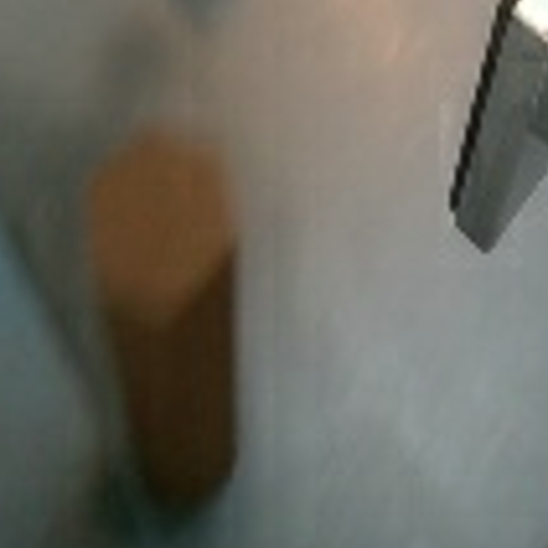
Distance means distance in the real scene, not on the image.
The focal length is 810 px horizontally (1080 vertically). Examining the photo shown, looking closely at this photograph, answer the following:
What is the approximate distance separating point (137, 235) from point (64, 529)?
0.265 ft

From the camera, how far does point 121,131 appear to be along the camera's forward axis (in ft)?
0.938

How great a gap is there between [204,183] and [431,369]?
0.121 m

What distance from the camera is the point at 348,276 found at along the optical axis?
269 millimetres

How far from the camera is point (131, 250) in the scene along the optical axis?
15.4cm

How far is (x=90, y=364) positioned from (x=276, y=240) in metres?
0.068

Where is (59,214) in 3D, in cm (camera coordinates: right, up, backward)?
(-7.3, 1.5, -27.4)

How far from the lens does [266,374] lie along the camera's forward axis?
0.256 metres

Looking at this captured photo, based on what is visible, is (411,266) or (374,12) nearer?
(411,266)

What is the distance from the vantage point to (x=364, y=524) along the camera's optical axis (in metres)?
0.241

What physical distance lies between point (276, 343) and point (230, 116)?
68mm

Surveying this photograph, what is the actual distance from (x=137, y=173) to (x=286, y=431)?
10.7 centimetres

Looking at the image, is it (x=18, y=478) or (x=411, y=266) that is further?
(x=411, y=266)

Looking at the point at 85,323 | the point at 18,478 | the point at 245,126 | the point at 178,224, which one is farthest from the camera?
the point at 245,126

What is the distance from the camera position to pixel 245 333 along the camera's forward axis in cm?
26.1

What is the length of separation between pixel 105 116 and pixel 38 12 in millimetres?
48

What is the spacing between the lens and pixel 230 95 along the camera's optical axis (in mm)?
294

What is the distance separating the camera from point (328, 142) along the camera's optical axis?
0.942ft

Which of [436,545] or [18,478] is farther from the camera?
[436,545]

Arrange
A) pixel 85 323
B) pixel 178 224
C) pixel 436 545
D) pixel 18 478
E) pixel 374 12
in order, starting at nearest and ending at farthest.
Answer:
pixel 178 224 < pixel 18 478 < pixel 436 545 < pixel 85 323 < pixel 374 12

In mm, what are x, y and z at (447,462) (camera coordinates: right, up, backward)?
(52, -42, -248)

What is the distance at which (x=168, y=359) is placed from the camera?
16.3 centimetres

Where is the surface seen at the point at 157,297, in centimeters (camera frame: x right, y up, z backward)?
(-2.2, -0.3, -15.1)
